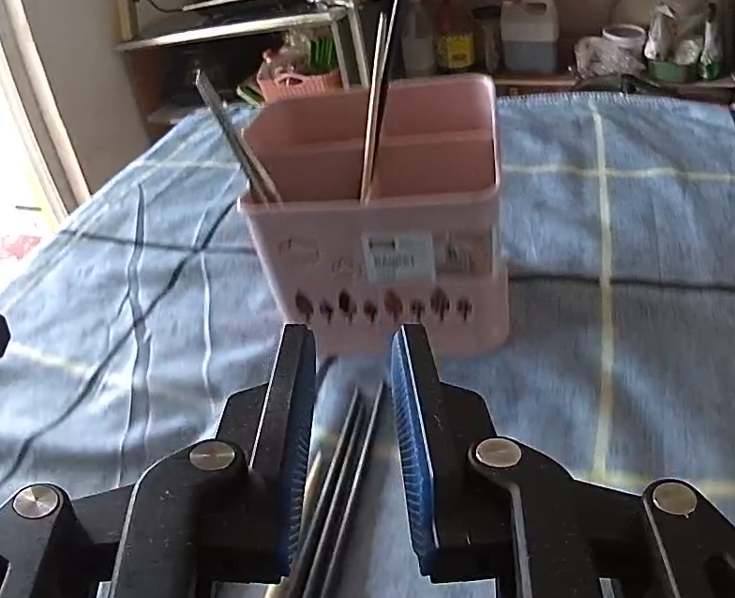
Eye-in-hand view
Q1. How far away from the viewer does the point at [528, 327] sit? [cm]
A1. 35.8 cm.

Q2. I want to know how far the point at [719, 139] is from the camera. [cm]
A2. 47.9 cm.

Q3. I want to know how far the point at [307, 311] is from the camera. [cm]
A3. 36.4 cm.

